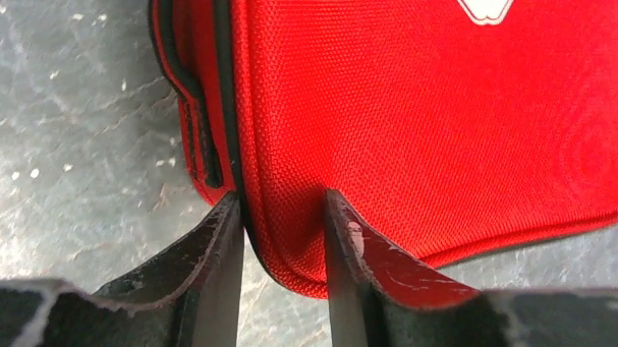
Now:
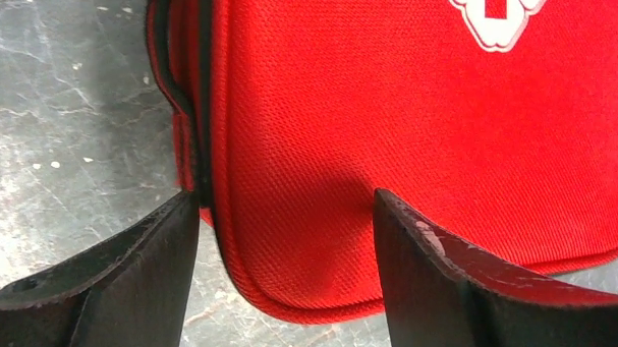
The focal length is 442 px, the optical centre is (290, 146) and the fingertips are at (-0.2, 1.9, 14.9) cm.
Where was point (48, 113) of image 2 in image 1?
[25, 122]
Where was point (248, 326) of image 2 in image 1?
[238, 331]
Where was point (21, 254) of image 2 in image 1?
[3, 265]
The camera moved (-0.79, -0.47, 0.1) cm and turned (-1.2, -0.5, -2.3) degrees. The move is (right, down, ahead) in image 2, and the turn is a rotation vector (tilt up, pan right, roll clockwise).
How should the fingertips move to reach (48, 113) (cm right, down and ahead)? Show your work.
Match in image 1: (25, 122)
Lens distortion: small
With the camera's turn undone = (25, 122) rotated by (1.2, 0.5, 2.3) degrees = (31, 102)
Shift in x = 31 - 48 = -17 px
Pixels from centre = 31 - 290 = -259 px
Depth = (focal length × move right - pixels from centre × move ahead) / shift = (442 × (-0.79) - (-259) × 0.1) / (-17) = (-349.18 - (-25.9)) / (-17) = -323.28 / (-17) = 19.0 cm
Right of the camera = (x - centre x) × depth / focal length = (48 - 290) × 19.0 / 442 = -10.4 cm
Down from the camera = (y - centre y) × depth / focal length = (113 - 146) × 19.0 / 442 = -1.4 cm
From the fingertips = (right, down, depth) - fingertips = (-10.4, -1.4, 19.0) - (-0.2, 1.9, 14.9) = (-10.2, -3.3, 4.1) cm
Between the fingers? no
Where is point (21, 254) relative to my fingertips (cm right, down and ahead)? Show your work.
Match in image 1: (3, 265)
Lens distortion: small, but the shift is too small to rely on once the turn is undone
Depth ≈ 19.4 cm
Right of the camera = (x - centre x) × depth / focal length = (21 - 290) × 19.4 / 442 = -11.8 cm
Down from the camera = (y - centre y) × depth / focal length = (254 - 146) × 19.4 / 442 = 4.7 cm
From the fingertips = (right, down, depth) - fingertips = (-11.8, 4.7, 19.4) - (-0.2, 1.9, 14.9) = (-11.6, 2.8, 4.5) cm
Between the fingers? no
